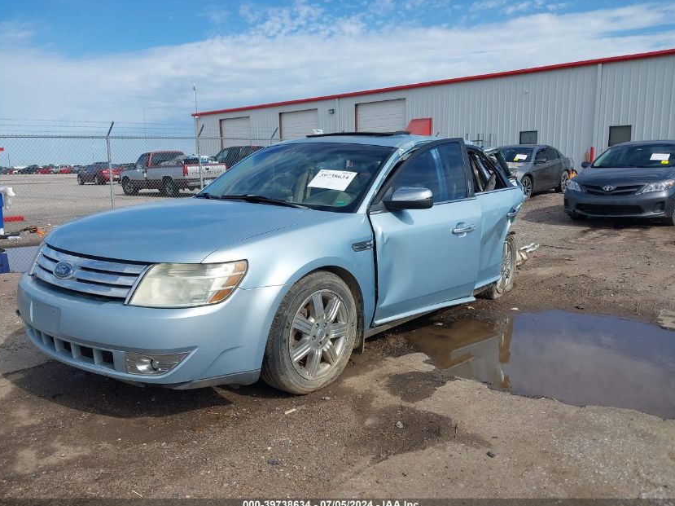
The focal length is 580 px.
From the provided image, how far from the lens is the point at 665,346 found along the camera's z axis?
15.0ft

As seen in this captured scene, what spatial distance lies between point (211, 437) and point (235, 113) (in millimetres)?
36884

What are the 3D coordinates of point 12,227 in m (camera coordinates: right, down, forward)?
(-6.64, -0.52, 11.93)

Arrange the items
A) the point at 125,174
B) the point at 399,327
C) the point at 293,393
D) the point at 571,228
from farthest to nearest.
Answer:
the point at 125,174 > the point at 571,228 > the point at 399,327 > the point at 293,393

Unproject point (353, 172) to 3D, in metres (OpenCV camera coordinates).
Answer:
(0.12, -0.58, 4.22)

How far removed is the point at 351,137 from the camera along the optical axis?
4.86m

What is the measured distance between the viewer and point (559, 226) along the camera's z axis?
11.1 m

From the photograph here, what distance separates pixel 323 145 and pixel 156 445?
2645mm

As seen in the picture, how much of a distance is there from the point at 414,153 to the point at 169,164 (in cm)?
1669

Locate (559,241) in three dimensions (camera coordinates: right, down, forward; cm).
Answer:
(362, -19, 954)

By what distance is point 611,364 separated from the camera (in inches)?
166

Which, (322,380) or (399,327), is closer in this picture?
(322,380)

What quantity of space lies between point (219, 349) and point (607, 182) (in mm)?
9315

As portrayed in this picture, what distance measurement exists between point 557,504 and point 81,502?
2.06 metres

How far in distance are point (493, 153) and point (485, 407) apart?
3545 millimetres

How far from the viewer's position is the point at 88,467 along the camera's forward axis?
9.24ft

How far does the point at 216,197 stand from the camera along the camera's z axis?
177 inches

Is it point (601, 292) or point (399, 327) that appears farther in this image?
point (601, 292)

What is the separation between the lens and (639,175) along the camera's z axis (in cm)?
1034

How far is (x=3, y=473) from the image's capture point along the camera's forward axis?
9.09 ft

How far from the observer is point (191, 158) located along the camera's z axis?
19.9 metres

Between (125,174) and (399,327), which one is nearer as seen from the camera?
(399,327)

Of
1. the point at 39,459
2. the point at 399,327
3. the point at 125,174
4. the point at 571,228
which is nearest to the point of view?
the point at 39,459
